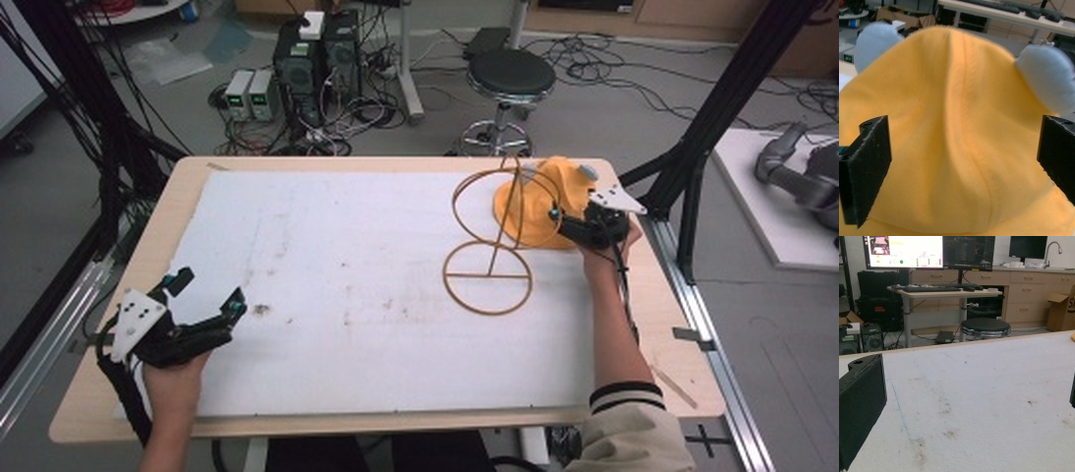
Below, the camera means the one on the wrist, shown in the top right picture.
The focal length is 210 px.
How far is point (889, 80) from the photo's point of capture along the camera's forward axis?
139mm

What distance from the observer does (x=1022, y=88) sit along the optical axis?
0.434ft

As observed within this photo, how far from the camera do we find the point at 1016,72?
13.1cm

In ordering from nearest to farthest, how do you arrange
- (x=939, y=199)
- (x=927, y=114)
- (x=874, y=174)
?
1. (x=874, y=174)
2. (x=939, y=199)
3. (x=927, y=114)

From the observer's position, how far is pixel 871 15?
9.011 ft

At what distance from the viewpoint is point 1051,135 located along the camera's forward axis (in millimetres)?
92

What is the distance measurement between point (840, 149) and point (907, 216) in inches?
2.20

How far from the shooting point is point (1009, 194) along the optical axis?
0.383 ft

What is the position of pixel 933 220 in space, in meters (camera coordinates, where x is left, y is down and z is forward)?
(0.012, 0.052, 0.107)

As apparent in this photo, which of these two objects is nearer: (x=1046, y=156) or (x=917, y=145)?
(x=1046, y=156)

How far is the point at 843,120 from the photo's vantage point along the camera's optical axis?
5.32 inches

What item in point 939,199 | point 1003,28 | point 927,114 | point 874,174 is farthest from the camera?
point 1003,28

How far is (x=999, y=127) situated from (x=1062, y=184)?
5.2 cm

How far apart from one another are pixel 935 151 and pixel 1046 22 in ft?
4.254

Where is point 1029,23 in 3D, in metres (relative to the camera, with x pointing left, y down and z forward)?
(-0.380, -0.503, 1.154)

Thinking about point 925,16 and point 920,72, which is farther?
point 925,16

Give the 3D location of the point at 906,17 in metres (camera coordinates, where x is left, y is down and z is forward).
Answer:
(0.543, -1.078, 2.241)

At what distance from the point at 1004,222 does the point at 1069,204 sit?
73 millimetres

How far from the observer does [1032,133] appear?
0.447 ft

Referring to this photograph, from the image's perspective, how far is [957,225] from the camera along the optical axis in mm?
109

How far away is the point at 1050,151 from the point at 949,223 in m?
0.060

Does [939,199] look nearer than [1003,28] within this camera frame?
Yes

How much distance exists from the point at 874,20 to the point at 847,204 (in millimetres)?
3181
